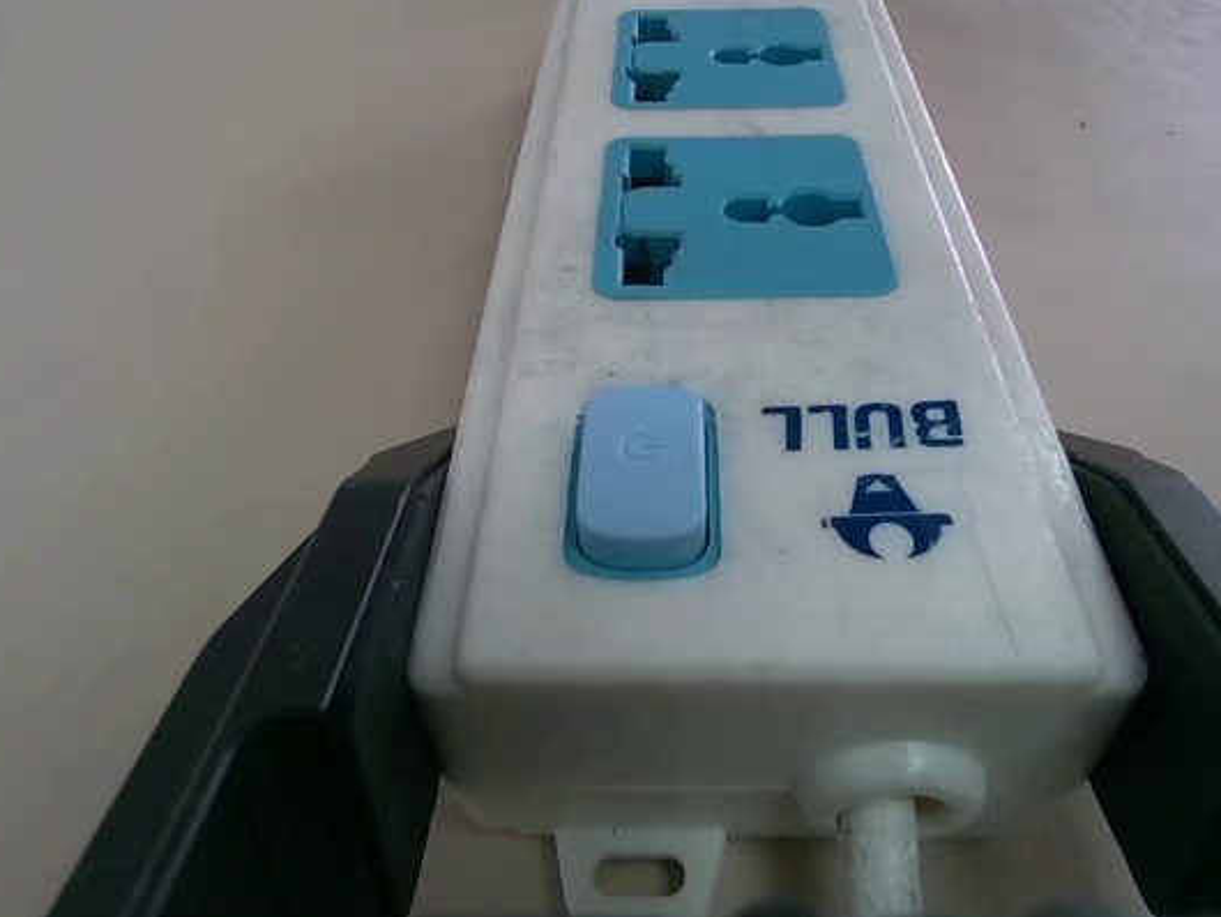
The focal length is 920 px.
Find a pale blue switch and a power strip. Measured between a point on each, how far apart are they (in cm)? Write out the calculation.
Pale blue switch: at (643, 484), depth ≈ 7.5 cm
Power strip: at (756, 358), depth ≈ 8.9 cm
Gap across the image ≈ 1.5 cm
Depth gap = 8.9 − 7.5 = 1.4 cm
Straight-line distance = √(gap across the image² + depth gap²) = √(1.5² + 1.4²) = 2.1 cm
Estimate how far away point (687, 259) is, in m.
0.10
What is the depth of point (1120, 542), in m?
0.07
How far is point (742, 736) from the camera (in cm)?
7.2
